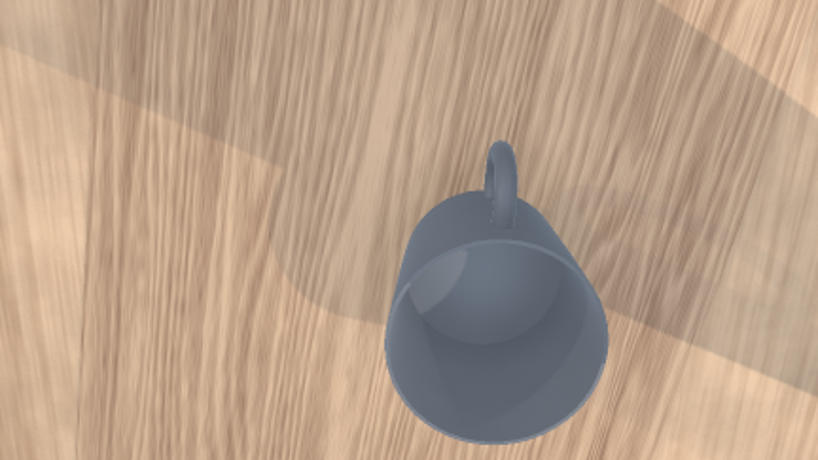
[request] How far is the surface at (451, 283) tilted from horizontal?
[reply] 0 degrees
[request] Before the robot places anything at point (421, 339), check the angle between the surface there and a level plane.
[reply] 89 degrees
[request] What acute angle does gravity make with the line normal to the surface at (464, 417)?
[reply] 90 degrees
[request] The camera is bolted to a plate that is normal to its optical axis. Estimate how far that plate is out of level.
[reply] 14 degrees
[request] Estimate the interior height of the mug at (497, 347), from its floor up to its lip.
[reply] 10.6 centimeters
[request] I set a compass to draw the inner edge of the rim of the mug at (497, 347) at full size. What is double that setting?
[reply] 9.3 centimeters
